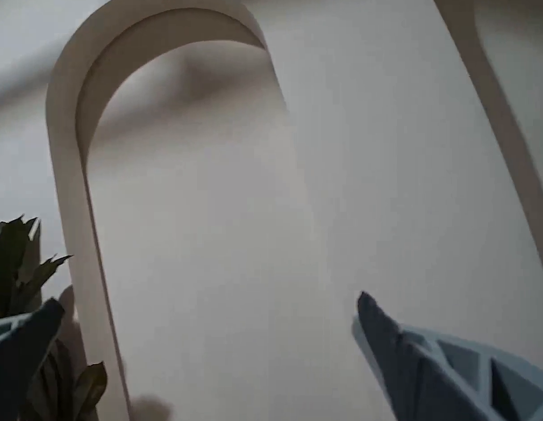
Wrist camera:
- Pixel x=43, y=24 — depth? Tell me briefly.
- Approximately 146 centimeters.
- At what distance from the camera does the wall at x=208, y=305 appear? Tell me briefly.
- Around 142 centimeters.
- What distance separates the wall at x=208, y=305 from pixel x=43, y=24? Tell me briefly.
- Roughly 120 centimeters.
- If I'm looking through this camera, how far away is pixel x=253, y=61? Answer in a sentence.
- The camera is 151 centimeters from pixel x=253, y=61.
